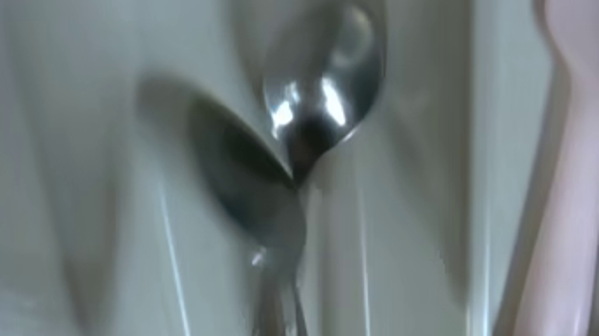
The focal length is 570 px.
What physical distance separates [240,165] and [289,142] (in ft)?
0.046

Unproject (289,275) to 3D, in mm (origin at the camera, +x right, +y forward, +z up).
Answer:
(-3, 155, -30)

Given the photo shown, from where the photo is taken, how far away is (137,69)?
0.140 meters

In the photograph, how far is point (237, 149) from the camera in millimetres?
145

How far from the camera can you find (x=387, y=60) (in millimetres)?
142

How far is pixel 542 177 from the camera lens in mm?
152

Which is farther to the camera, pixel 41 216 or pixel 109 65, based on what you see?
pixel 109 65

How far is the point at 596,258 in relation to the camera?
0.517 ft

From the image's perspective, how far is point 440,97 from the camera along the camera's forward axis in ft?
0.477

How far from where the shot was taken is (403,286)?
0.155 meters

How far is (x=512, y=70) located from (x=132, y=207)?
10.3 cm

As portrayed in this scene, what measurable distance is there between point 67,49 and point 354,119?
0.068 m

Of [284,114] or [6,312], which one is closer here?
[6,312]

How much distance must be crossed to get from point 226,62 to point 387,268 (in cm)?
6.9

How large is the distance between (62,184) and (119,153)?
0.050 feet

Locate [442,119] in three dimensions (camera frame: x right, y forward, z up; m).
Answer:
(0.037, 0.147, 0.012)

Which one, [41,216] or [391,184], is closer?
[41,216]

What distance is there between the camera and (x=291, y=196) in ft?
0.489

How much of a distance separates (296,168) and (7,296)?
0.236ft

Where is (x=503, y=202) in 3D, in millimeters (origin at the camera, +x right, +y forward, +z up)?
(56, 155, -9)

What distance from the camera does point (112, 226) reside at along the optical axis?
0.478 ft
